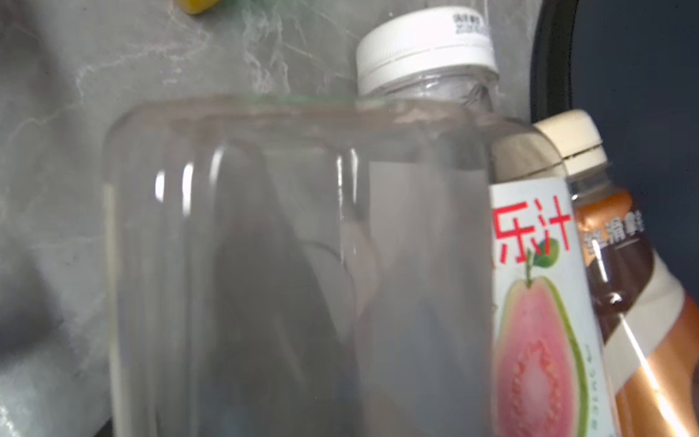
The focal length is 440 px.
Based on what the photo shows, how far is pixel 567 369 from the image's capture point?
119 millimetres

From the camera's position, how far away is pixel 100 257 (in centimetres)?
11.3

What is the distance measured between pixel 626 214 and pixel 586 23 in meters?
0.076

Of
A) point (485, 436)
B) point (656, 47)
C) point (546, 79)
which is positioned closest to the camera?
point (485, 436)

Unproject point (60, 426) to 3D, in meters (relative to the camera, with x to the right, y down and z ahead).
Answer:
(-0.073, 0.049, 0.108)

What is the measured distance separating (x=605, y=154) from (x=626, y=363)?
6.7cm

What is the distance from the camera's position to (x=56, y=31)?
0.361 ft

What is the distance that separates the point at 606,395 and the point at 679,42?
4.05 inches

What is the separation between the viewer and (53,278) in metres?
0.108

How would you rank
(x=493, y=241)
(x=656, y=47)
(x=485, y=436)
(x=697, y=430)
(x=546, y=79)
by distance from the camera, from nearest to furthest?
1. (x=485, y=436)
2. (x=493, y=241)
3. (x=697, y=430)
4. (x=656, y=47)
5. (x=546, y=79)

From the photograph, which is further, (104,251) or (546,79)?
(546,79)

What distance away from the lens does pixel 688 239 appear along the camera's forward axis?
0.155 m

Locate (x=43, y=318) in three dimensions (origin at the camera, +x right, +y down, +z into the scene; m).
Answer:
(-0.078, 0.024, 0.107)

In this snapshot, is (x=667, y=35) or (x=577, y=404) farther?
(x=667, y=35)

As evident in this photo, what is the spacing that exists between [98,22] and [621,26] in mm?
175

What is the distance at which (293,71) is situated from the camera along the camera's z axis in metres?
0.141

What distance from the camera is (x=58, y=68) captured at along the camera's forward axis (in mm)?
110

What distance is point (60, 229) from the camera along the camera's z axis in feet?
0.358

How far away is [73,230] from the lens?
110 mm

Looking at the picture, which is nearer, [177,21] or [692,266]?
[177,21]

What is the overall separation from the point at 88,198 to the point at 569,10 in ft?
0.627

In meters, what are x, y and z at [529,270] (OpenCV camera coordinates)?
(0.043, 0.011, 0.116)

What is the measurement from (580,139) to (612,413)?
7.4 centimetres
